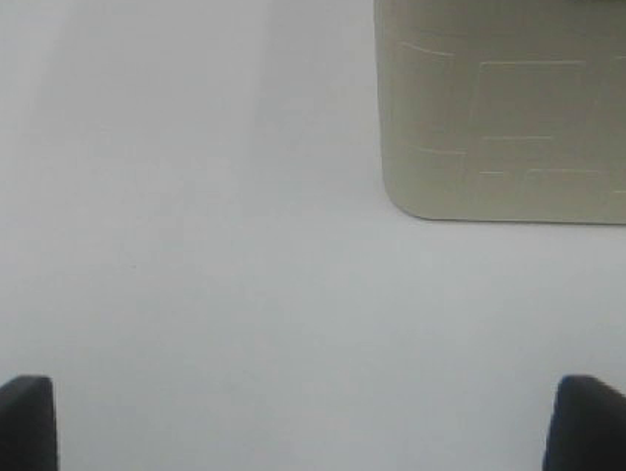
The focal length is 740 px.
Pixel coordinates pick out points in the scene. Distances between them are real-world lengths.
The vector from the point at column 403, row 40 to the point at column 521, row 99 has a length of sixty-six millimetres.
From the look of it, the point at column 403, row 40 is three hundred fifty-two millimetres from the camera.
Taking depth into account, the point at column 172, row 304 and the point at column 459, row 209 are one hundred seventy-eight millimetres apart.
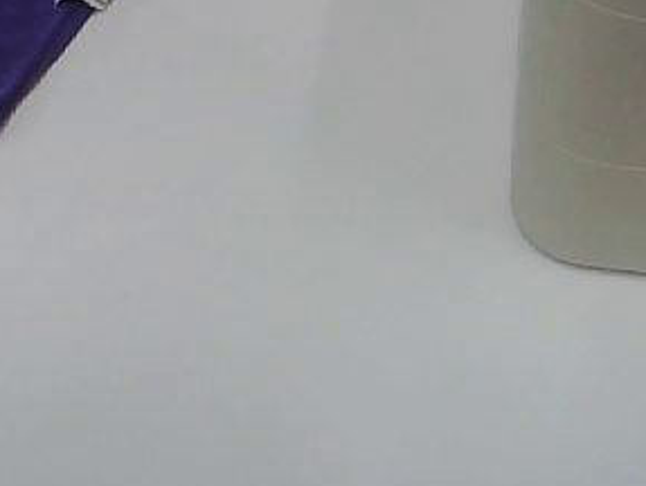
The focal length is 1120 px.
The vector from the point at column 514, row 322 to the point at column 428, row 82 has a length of one hundred thirty-nine millimetres.
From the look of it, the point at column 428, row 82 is five hundred twenty-eight millimetres from the camera.
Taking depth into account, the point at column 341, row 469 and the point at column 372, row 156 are one hundred fifty-four millimetres apart.
